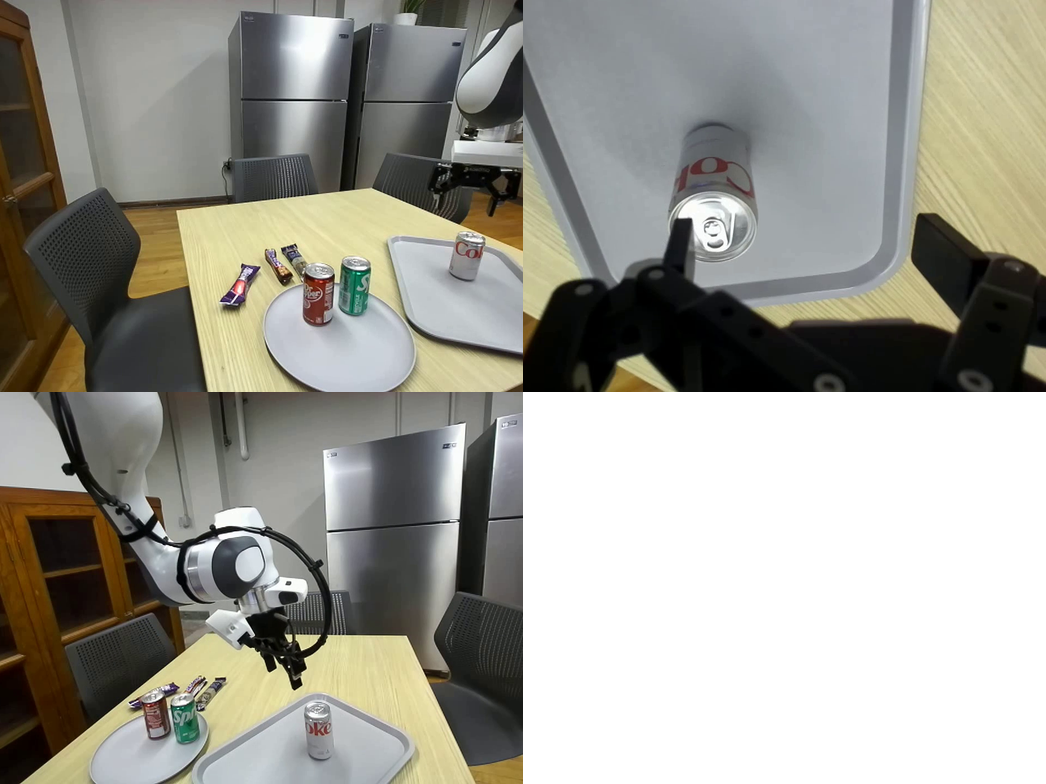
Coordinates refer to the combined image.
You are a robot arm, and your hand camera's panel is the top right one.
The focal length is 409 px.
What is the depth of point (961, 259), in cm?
12.7
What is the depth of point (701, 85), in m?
0.310
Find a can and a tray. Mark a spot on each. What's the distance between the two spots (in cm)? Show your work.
Can: pixel (715, 167), depth ~ 25.7 cm
Tray: pixel (823, 129), depth ~ 32.9 cm
Offset in the image plane ~ 9.2 cm
Depth offset = 32.9 - 25.7 = 7.2 cm
Total distance = sqrt(offset in the image plane**2 + depth offset**2) = sqrt(9.2**2 + 7.2**2) = 11.7 cm
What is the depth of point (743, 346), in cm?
7.9
